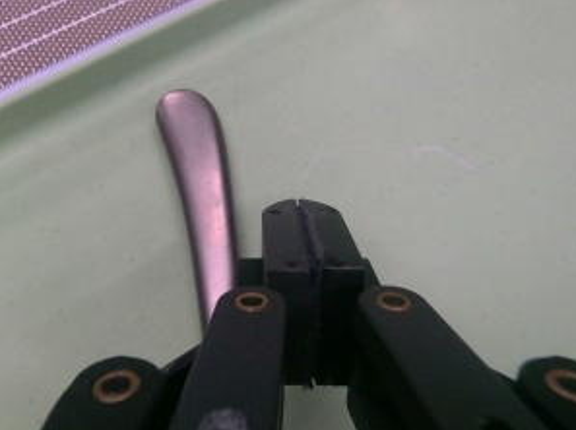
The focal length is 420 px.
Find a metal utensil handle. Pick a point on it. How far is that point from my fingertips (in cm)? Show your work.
Where the fingertips would meet: pixel (291, 238), depth: about 11.2 cm
Metal utensil handle: pixel (200, 183), depth: about 12.4 cm
Ahead = object depth - fingertip depth = 12.4 - 11.2 = 1.2 cm
Right of the fingertips: about -2.6 cm
Down from the fingertips: about -1.6 cm
Total distance = sqrt(ahead^2 + right^2 + down^2) = sqrt(1.2^2 + (-2.6)^2 + (-1.6)^2) = 3.3 cm
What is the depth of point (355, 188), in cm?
12.9
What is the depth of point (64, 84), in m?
0.130
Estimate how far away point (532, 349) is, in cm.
11.3
